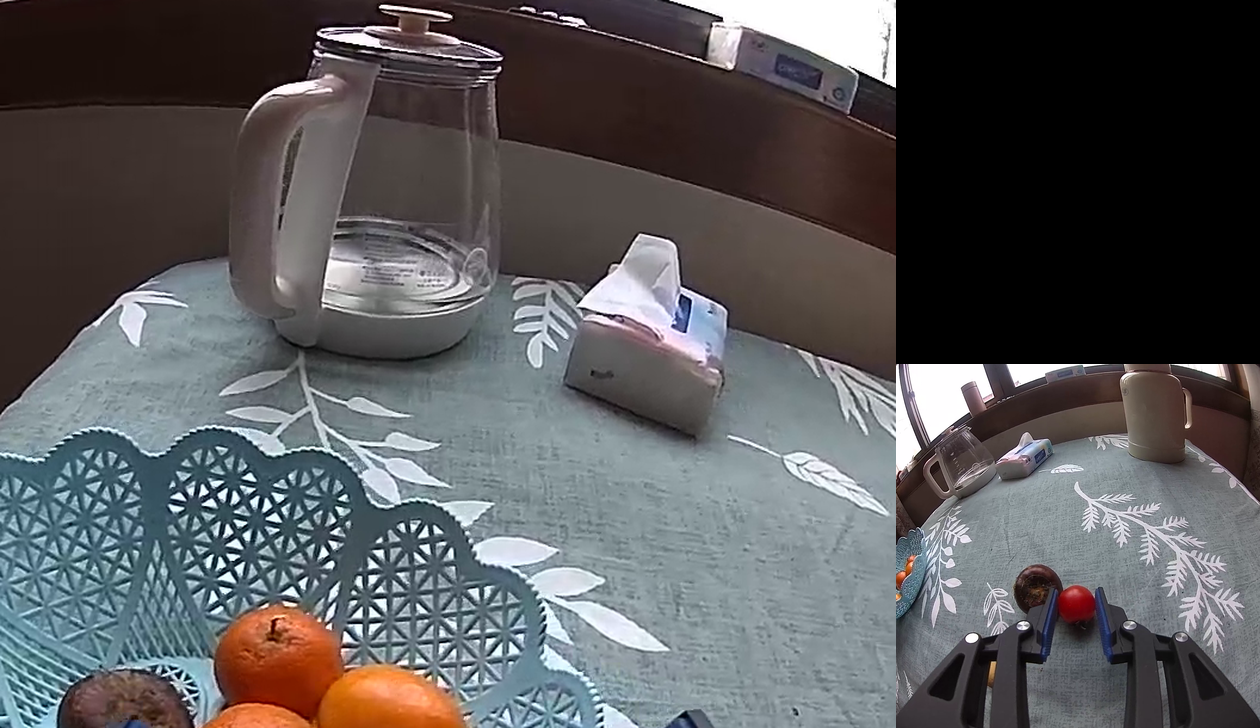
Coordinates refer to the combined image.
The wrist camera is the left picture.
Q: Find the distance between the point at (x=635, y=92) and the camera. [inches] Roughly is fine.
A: 24
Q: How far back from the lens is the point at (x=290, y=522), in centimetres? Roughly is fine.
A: 24
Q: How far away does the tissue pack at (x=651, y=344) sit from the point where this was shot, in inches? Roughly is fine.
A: 17
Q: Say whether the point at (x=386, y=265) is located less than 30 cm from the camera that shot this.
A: No.
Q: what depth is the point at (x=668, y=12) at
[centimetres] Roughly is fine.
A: 70
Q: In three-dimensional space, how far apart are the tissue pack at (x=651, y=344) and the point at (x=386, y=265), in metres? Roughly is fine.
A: 0.16
